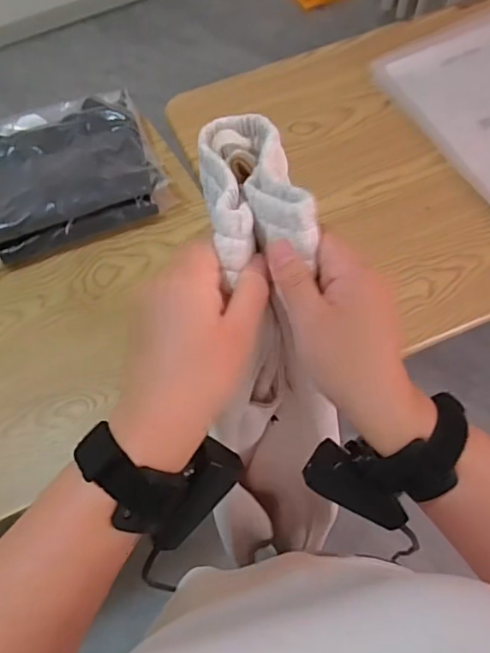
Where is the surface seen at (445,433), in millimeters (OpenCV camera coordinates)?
(115, 62, 309)

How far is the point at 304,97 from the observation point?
1001 mm

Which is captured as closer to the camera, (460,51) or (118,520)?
(118,520)

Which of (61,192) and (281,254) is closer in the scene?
(281,254)

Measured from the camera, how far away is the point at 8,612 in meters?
0.257

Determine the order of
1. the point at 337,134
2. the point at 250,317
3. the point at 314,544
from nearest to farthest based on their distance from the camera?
the point at 250,317
the point at 314,544
the point at 337,134

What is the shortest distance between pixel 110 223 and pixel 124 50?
5.343 ft

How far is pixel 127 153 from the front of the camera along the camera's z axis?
864 millimetres

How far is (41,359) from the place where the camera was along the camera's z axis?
78.7 centimetres

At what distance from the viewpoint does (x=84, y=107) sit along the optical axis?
90.9 cm

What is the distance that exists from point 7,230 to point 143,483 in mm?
631

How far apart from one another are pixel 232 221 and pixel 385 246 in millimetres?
608

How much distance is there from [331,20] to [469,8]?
1189 mm

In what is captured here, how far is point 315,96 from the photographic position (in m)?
1.003

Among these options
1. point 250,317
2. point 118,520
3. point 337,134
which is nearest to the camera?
point 118,520

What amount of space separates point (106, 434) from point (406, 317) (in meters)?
0.608

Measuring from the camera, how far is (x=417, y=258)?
0.848 m

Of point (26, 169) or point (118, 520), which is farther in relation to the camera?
point (26, 169)

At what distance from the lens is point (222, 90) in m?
1.020

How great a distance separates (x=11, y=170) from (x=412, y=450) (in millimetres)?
772

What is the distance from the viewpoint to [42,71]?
2.040 meters

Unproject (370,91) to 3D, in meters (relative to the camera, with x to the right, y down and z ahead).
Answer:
(0.223, -0.415, 1.005)

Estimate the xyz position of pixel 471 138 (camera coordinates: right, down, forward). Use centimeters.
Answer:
(38.7, -31.8, 95.9)
